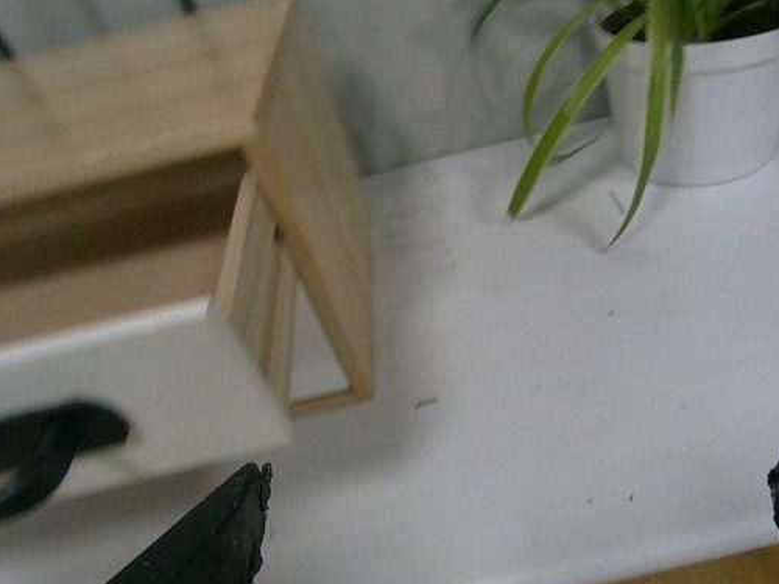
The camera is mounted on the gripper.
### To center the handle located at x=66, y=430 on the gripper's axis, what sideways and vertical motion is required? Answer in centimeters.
left 15.0 and down 7.7

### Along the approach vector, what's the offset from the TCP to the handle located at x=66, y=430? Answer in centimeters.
10.3

